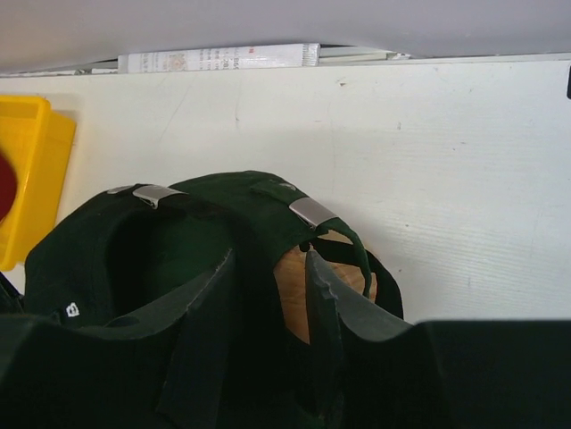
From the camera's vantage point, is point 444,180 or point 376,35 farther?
point 376,35

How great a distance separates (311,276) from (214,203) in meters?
0.086

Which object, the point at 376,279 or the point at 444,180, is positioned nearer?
the point at 376,279

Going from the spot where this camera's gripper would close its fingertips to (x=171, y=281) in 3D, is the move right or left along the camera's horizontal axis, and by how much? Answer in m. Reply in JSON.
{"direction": "left", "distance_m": 0.045}

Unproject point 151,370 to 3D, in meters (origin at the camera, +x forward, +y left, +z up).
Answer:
(0.054, 0.021, -0.024)

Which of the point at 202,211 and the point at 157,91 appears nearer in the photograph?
the point at 202,211

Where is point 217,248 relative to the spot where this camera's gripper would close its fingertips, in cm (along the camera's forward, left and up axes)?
(0.8, 2.4, 0.4)

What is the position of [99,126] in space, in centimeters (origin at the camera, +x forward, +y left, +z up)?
(52.3, 28.1, 14.1)

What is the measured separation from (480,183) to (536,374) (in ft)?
1.123

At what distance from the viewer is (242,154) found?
426 millimetres

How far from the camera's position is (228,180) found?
0.674ft

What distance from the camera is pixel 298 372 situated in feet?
0.486

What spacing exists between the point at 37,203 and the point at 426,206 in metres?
0.519

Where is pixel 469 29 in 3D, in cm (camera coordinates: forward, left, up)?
(33.8, -18.0, 18.6)

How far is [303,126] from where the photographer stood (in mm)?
401

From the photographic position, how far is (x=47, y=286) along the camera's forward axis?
5.74 inches

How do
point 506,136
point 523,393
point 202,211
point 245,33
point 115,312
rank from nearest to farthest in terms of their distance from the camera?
point 523,393 < point 115,312 < point 202,211 < point 506,136 < point 245,33

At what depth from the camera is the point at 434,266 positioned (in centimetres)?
33.5

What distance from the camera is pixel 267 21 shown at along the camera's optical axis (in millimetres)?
399

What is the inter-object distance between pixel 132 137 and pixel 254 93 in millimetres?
195

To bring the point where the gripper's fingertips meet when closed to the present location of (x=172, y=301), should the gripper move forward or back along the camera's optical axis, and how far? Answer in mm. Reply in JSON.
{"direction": "back", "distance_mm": 60}

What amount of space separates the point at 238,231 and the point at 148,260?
4.4 cm

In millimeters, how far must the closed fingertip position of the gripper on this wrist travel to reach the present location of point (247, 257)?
11

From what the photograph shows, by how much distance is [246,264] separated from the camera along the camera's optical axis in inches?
5.98

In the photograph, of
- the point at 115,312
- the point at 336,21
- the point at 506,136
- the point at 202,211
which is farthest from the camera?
the point at 336,21

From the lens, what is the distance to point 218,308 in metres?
0.104

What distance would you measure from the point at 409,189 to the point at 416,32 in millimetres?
164
